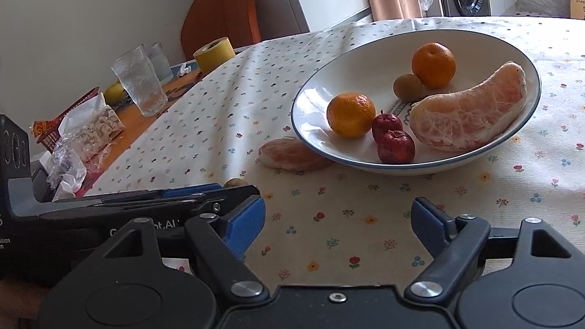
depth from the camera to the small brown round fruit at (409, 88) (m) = 0.267
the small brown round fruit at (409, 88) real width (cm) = 2.8
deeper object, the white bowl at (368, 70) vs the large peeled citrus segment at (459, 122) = white bowl
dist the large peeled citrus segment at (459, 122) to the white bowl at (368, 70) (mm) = 141
